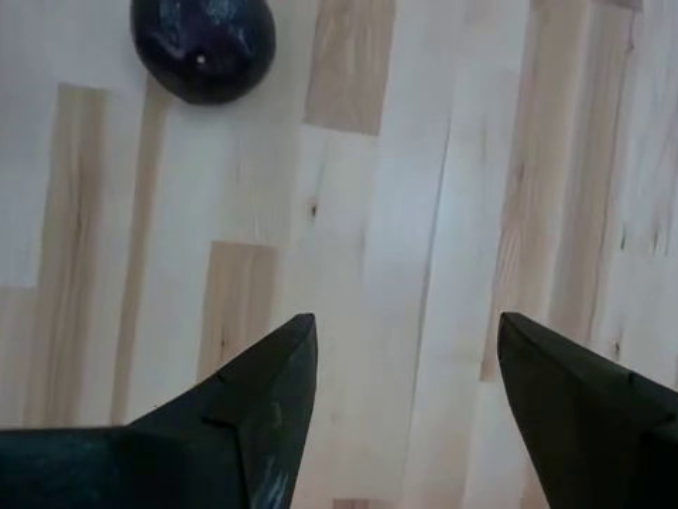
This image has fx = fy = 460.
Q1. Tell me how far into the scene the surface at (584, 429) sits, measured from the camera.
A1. 69 millimeters.

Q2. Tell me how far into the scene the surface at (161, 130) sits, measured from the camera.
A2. 260 millimeters.

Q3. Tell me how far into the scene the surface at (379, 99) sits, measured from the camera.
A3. 276 millimeters.

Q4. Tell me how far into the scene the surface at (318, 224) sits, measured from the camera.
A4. 275 millimeters.

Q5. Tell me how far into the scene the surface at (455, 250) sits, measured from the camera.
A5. 288 millimeters.

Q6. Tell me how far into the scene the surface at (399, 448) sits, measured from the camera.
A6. 289 millimeters.

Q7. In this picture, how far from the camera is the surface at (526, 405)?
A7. 89 millimeters.

